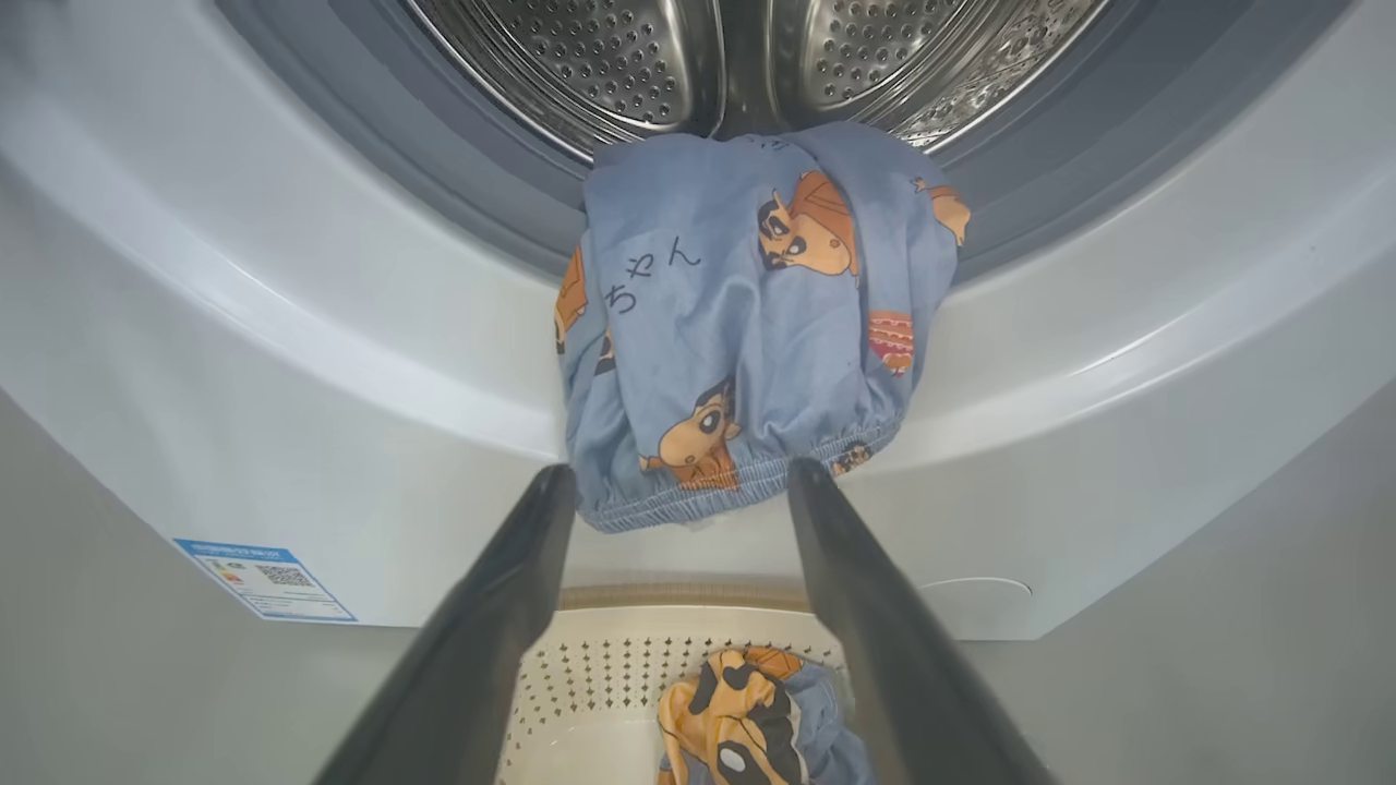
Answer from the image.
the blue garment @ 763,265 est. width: 5.1 in
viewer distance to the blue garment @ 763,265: 6.8 in
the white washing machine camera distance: 6.9 in
